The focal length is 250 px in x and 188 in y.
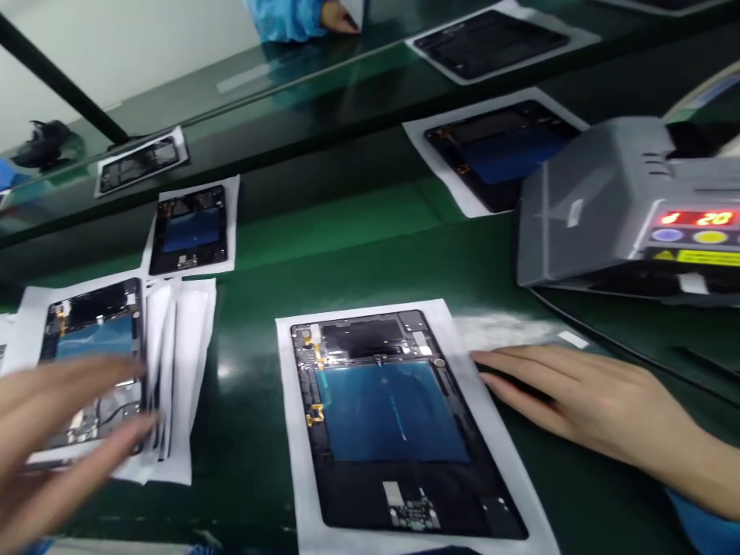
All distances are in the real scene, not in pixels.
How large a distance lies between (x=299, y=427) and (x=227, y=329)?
0.175m

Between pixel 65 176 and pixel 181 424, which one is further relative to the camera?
pixel 65 176

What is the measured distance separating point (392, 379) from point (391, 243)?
0.219m

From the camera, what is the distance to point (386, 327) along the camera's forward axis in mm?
313

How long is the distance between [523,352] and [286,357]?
22.1 centimetres

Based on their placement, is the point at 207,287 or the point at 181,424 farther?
the point at 207,287

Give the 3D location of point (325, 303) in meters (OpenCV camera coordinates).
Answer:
(-0.057, 0.046, 0.332)

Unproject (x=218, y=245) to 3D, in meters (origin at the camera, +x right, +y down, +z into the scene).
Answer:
(-0.251, -0.074, 0.372)

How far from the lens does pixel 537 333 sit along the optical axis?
12.94 inches

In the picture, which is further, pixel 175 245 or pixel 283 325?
pixel 175 245

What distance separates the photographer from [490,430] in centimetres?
27.4

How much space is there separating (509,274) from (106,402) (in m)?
0.490

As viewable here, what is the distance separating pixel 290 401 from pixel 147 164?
2.572 ft

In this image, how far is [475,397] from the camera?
0.286 metres

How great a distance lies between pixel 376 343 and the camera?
0.303m

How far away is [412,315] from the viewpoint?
0.322 metres

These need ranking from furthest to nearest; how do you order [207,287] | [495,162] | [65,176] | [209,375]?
[65,176]
[495,162]
[207,287]
[209,375]

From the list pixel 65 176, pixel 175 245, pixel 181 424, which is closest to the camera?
pixel 181 424

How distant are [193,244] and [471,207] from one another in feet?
1.429

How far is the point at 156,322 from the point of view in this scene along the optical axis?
0.241 metres

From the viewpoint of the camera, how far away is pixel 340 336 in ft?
1.002

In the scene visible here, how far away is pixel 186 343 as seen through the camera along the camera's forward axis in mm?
264

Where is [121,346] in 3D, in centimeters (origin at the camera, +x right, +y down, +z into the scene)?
(-28.4, 11.1, 21.3)
